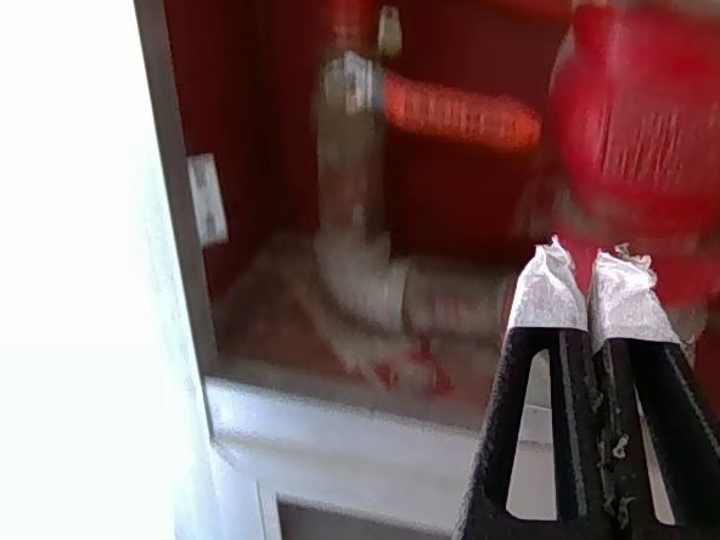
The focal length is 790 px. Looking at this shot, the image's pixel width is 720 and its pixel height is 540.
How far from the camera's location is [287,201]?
54.0cm

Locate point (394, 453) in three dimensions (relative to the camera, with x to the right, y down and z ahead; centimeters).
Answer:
(1.9, 9.2, 39.9)

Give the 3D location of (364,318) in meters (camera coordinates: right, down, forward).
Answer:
(0.005, 0.027, 0.455)

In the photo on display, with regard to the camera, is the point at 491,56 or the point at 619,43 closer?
the point at 619,43

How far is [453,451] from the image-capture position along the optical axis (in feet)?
1.264

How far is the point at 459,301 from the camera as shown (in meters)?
0.433

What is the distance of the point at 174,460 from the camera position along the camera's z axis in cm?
46.5

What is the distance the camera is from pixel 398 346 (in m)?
0.458

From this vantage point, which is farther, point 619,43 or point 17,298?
point 17,298

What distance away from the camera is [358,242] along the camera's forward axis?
432mm

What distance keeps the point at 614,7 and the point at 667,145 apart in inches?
2.29

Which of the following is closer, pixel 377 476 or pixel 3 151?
pixel 377 476

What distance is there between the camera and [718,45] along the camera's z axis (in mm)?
289

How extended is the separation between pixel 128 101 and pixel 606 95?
188mm

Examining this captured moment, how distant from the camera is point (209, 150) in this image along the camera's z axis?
414 millimetres

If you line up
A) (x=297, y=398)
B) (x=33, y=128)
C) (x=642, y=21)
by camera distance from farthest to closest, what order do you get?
(x=33, y=128)
(x=297, y=398)
(x=642, y=21)

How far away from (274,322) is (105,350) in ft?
1.129

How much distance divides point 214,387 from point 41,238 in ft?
1.194

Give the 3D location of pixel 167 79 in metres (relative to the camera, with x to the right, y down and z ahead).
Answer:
(-0.073, -0.075, 0.339)

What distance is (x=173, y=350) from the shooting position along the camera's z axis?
1.346 feet

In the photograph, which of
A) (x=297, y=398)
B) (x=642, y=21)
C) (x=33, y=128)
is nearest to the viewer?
(x=642, y=21)

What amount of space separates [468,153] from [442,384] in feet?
0.468

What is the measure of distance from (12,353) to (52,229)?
17.2 centimetres
